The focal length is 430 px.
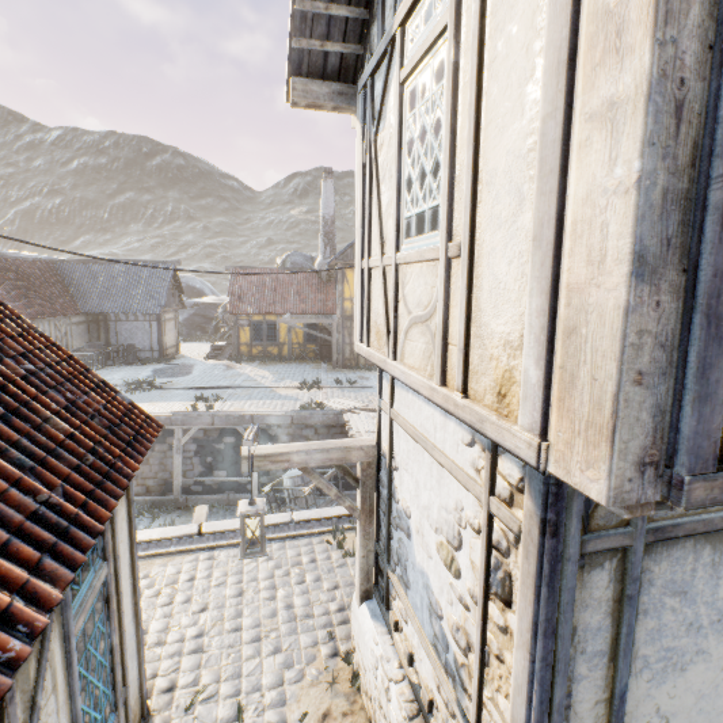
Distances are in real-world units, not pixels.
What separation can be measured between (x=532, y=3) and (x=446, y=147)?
864 mm

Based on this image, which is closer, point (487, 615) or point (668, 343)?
point (668, 343)

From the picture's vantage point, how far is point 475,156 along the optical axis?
7.82 feet

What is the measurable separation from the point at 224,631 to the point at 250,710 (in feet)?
4.25

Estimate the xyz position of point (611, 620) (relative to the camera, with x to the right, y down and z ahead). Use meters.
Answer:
(1.42, 1.47, 2.50)

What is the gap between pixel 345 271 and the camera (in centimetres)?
2382

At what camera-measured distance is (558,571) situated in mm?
2333

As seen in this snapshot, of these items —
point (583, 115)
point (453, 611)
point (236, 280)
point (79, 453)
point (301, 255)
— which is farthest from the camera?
point (301, 255)

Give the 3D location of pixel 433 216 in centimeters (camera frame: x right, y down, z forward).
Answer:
(51, -103, 302)

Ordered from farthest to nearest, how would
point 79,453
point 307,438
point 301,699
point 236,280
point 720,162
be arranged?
point 236,280, point 307,438, point 301,699, point 79,453, point 720,162

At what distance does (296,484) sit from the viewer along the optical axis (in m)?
14.3

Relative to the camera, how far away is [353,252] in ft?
76.7

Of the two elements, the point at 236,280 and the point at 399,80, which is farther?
the point at 236,280

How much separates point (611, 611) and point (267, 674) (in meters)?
4.69

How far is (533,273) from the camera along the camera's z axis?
1.92 m

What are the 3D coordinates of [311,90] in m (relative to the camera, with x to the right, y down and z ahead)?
(-0.59, -3.20, 5.00)

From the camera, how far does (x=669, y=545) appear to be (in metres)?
2.52

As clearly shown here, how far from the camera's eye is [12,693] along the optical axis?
2238mm

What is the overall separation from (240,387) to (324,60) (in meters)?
16.7

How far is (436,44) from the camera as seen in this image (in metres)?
2.86

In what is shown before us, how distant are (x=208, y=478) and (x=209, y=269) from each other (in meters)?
67.7

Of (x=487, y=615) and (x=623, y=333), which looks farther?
(x=487, y=615)

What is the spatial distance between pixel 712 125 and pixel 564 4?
2.49ft
